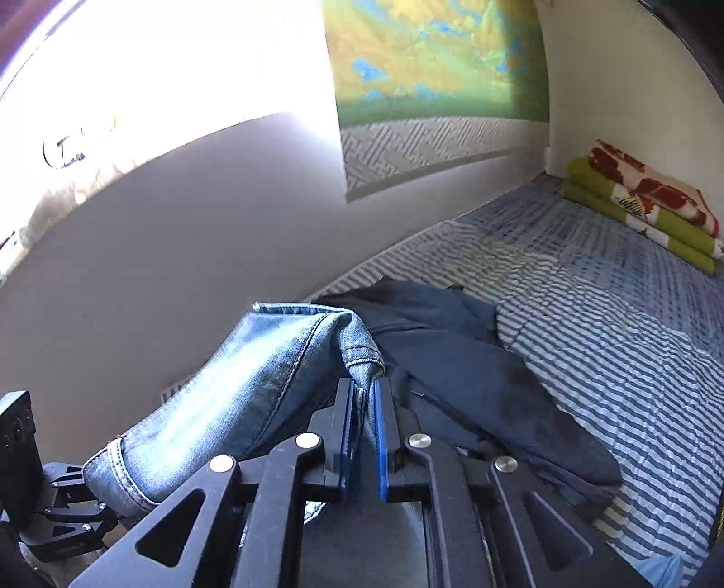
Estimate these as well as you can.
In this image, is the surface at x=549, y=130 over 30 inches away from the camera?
yes

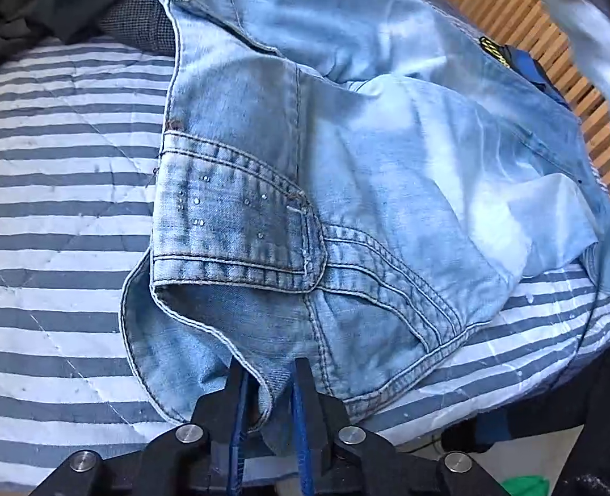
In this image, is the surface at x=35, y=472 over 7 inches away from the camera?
no

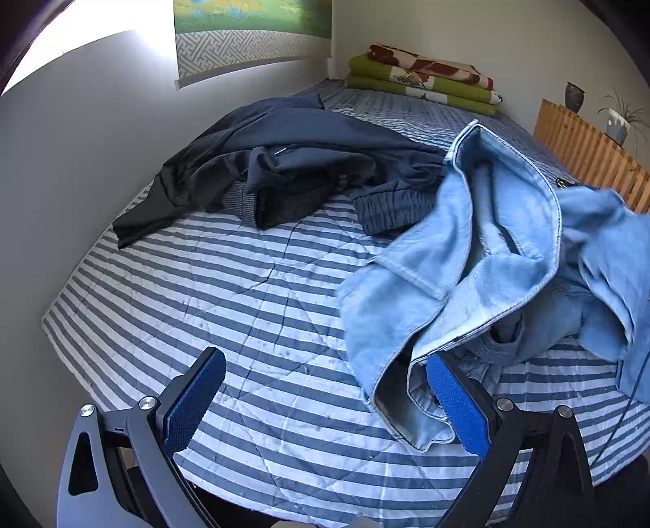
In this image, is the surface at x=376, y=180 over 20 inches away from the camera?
no

